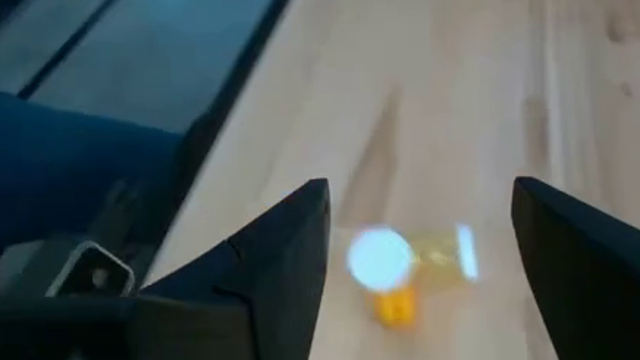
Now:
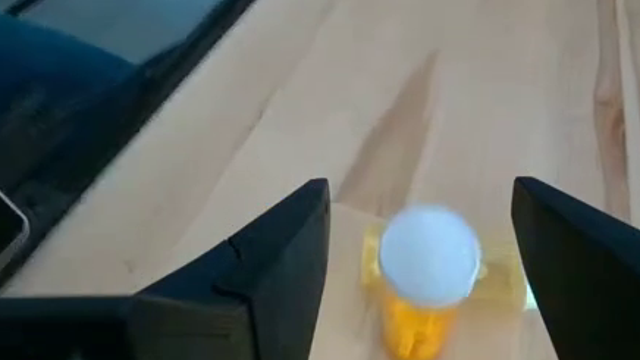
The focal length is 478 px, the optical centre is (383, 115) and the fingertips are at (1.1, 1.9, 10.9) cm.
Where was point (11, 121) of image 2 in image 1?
[108, 208]
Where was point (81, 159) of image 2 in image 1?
[155, 220]
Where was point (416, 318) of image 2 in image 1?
[389, 298]
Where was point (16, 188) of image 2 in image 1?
[121, 250]
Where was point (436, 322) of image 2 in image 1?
[410, 297]
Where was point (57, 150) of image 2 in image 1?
[139, 218]
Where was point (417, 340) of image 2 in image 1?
[396, 310]
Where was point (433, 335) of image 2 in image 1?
[408, 306]
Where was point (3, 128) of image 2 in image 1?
[105, 214]
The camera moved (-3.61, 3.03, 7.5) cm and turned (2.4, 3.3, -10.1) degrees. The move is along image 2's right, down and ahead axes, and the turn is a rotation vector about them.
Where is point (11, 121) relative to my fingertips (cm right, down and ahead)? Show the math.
Same point in image 1: (108, 208)
Lens distortion: small
Without the rotation = (108, 208) rotated by (-2.4, -3.3, 10.1) degrees = (53, 178)
Shift in y = 178 - 121 = 57 px
Pixels from centre = 178 - 115 = 63 px
Depth = (focal length * move down - pixels from centre * move ahead) / shift = (478 * 3.03 - 63 * 7.5) / 57 = (1448.34 - 472.5) / 57 = 975.84 / 57 = 17.1 cm
Right of the camera ≈ -13.5 cm
Down from the camera ≈ 0.2 cm
Offset = (right, down, depth) - fingertips = (-13.5, 0.2, 17.1) - (1.1, 1.9, 10.9) = (-14.6, -1.7, 6.2) cm
Would the fingertips close on that exact spot? no
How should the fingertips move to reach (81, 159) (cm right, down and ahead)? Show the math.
Same point in image 1: (155, 220)
Lens distortion: small
Without the rotation = (155, 220) rotated by (-2.4, -3.3, 10.1) degrees = (101, 199)
Shift in y = 199 - 159 = 40 px
Pixels from centre = 199 - 115 = 84 px
Depth = (focal length * move down - pixels from centre * move ahead) / shift = (478 * 3.03 - 84 * 7.5) / 40 = (1448.34 - 630) / 40 = 818.34 / 40 = 20.5 cm
Right of the camera = (x - centre x) * depth / focal length = (81 - 383) * 20.5 / 478 = -13.0 cm
Down from the camera = (y - centre y) * depth / focal length = (159 - 115) * 20.5 / 478 = 1.9 cm
Offset = (right, down, depth) - fingertips = (-13.0, 1.9, 20.5) - (1.1, 1.9, 10.9) = (-14.1, 0.0, 9.6) cm
Would the fingertips close on that exact spot? no
